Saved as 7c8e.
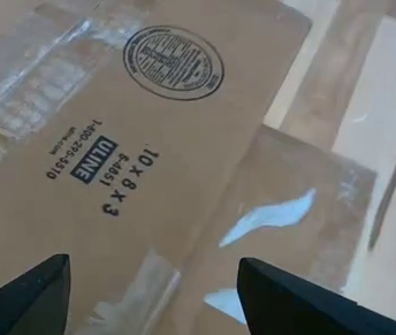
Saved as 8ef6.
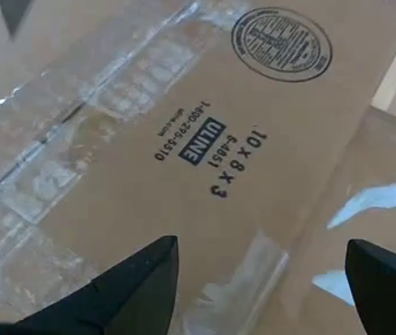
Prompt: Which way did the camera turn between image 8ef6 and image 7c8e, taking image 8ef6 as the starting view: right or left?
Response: right

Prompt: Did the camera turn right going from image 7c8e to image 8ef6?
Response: no

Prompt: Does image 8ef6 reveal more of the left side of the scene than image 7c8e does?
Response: yes

